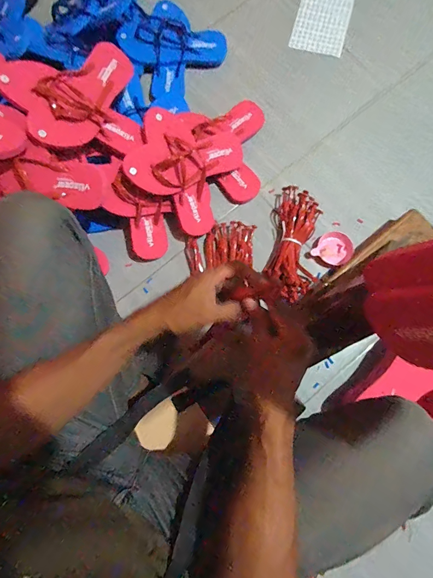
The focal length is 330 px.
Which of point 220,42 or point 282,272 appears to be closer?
point 282,272

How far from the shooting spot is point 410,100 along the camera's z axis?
686 mm

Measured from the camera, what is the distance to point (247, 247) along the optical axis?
2.219 feet

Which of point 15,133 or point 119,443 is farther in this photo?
point 15,133

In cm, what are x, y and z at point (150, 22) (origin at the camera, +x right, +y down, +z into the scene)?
(-14.6, -59.2, 72.5)

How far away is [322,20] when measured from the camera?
30.77 inches

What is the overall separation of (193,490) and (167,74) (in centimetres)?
80.6

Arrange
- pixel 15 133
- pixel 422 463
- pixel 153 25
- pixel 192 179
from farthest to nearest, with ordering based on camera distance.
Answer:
1. pixel 153 25
2. pixel 192 179
3. pixel 15 133
4. pixel 422 463

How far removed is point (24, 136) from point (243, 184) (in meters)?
0.406

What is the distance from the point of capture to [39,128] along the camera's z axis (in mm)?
522

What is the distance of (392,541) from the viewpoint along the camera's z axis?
2.012 feet

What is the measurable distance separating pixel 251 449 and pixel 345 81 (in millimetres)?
819

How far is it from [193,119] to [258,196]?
209mm

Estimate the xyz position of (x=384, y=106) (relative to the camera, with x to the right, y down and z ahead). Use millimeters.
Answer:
(369, -402, 719)

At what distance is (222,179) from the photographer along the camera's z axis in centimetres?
70.3

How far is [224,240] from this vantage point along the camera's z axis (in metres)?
0.681

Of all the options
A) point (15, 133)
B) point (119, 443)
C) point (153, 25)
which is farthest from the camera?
point (153, 25)

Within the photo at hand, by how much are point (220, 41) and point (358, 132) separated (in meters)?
0.380

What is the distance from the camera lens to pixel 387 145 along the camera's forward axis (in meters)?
0.719

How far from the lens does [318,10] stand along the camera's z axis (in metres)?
0.784

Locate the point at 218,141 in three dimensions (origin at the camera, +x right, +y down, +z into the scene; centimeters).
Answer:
(0.5, -30.5, 67.5)

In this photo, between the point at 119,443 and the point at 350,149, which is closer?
the point at 119,443

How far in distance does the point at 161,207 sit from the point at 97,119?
0.609 feet
